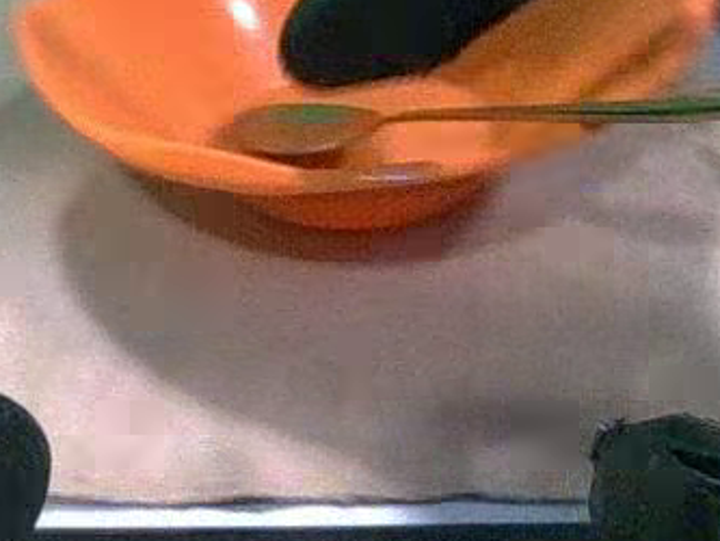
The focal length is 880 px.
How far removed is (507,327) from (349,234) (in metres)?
0.053

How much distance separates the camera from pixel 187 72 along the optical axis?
0.277 metres

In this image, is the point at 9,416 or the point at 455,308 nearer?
the point at 9,416

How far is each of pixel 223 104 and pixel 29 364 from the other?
4.31 inches

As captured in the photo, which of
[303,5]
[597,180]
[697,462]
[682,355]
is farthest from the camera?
[597,180]

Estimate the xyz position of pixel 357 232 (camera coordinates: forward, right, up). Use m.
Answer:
(0.248, -0.001, 0.010)

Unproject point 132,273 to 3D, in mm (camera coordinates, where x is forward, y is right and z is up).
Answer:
(238, -63, -1)

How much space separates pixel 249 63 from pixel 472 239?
0.100 metres

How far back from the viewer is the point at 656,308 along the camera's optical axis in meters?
0.226

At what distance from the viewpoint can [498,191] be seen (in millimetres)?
260

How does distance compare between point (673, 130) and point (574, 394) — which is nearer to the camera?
point (574, 394)

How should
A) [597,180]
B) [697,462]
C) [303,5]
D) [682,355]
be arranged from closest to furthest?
[697,462] → [303,5] → [682,355] → [597,180]

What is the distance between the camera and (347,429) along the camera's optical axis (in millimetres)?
198

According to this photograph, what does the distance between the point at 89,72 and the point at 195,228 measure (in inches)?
2.04

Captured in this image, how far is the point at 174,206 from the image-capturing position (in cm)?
25.8

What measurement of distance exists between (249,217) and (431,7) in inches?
4.35

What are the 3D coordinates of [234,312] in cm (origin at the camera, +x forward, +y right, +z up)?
(22.6, -3.3, -1.1)

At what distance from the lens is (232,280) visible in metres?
0.235

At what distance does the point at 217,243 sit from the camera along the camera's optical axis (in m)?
0.246

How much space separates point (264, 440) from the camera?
0.196 m

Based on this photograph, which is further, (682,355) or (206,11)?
(206,11)

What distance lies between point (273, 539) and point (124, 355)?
2.51 inches

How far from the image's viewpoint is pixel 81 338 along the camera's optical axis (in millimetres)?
220
